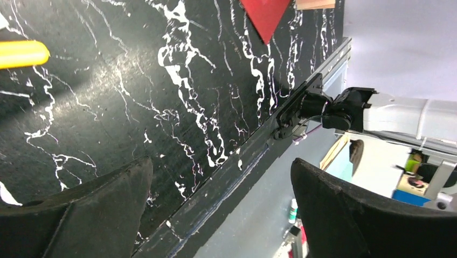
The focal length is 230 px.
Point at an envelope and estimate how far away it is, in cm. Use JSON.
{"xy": [267, 16], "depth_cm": 37.4}
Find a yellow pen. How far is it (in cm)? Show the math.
Position in the image: (21, 54)
Edge pixels: (23, 40), (25, 67)
Span in pixels = √((25 − 23)² + (67 − 40)²) = 27 px
True span ≈ 1.9 cm
Distance = focal length × true span / span in pixels = 230 × 1.9 / 27 = 16.2 cm
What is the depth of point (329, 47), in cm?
58.9
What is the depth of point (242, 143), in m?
0.430
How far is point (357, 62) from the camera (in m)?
0.697
